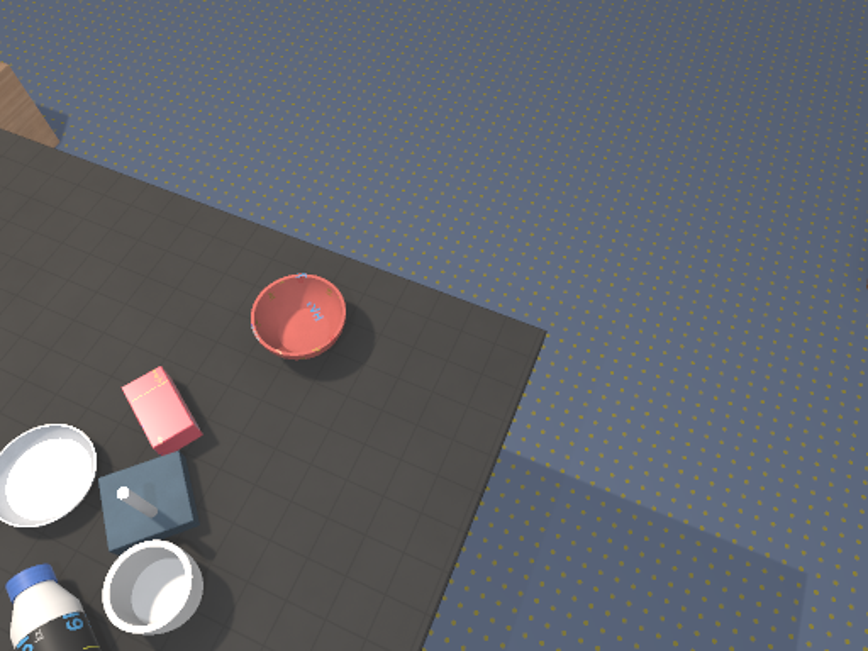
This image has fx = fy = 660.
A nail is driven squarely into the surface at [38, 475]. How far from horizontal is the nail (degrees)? Approximately 90 deg.
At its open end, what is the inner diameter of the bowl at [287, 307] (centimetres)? Approximately 8 cm.
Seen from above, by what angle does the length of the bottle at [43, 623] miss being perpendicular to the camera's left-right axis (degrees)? Approximately 37 deg.
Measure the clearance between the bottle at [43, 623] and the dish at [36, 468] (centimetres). Approximately 3 cm.
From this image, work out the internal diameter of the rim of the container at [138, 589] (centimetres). Approximately 5 cm.
